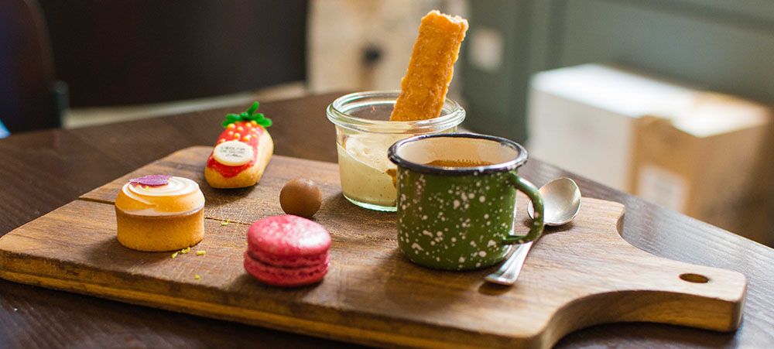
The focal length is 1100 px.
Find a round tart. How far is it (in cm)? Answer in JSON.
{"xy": [159, 213], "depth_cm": 58.5}
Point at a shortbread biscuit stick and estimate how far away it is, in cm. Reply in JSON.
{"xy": [429, 67], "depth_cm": 65.2}
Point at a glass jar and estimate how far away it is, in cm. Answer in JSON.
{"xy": [375, 143], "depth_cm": 65.9}
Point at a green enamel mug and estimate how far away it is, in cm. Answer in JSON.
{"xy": [460, 200], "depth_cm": 55.5}
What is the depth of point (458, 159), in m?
0.61
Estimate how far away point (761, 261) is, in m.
0.61
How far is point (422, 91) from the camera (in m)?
0.66
